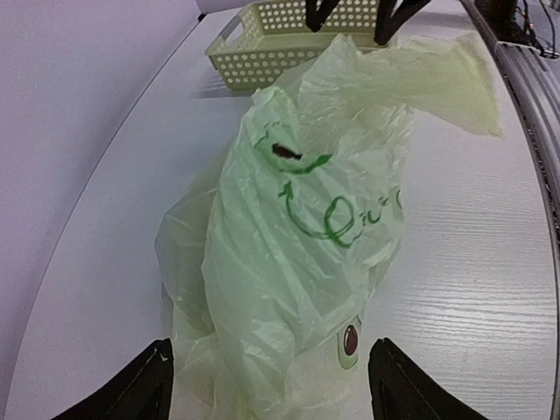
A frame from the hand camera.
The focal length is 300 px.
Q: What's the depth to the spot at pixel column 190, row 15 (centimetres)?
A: 73.8 cm
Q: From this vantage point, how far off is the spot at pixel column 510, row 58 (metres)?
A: 0.366 m
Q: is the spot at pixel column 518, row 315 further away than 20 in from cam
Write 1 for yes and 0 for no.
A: 0
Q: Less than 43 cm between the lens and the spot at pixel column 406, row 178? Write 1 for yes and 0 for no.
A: 1
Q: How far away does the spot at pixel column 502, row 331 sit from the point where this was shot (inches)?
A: 8.3 in
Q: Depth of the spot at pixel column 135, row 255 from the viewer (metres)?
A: 0.368 m
